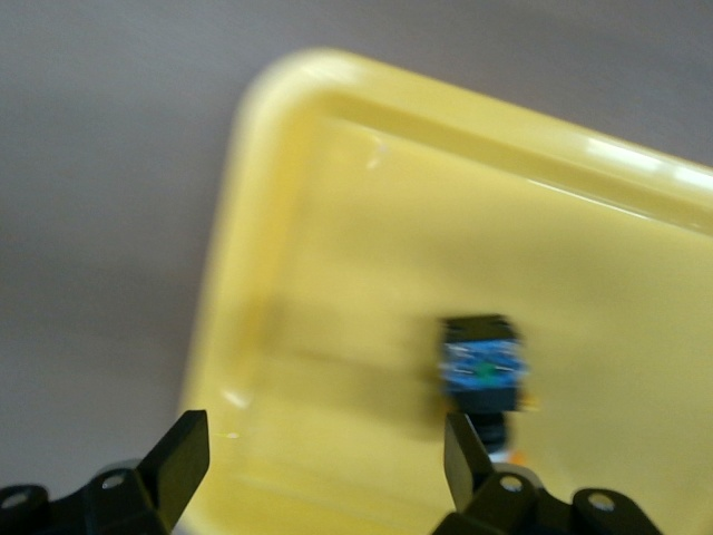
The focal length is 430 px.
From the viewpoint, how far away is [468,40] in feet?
0.598

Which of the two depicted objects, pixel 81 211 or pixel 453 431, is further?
pixel 81 211

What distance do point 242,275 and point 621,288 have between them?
0.594ft

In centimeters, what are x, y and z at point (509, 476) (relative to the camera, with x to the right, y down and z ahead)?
(3.8, 5.2, 10.7)

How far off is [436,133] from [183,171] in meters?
0.121

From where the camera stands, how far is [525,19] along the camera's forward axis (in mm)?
178

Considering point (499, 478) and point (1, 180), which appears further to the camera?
point (1, 180)

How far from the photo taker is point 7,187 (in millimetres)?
218

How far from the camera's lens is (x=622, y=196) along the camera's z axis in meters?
0.190

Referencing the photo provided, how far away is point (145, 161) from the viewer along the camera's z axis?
208 mm

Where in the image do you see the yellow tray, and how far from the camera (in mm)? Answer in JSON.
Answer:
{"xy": [333, 200], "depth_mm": 206}

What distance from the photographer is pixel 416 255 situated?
0.211m

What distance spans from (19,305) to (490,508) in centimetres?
26.3

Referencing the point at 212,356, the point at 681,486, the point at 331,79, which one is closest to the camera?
the point at 331,79

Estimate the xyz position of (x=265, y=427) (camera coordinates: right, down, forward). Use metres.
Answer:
(-0.054, 0.091, 0.247)

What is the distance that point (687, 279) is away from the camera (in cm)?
20.5

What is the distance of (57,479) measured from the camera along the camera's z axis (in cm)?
27.3

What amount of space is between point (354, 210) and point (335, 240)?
0.058ft
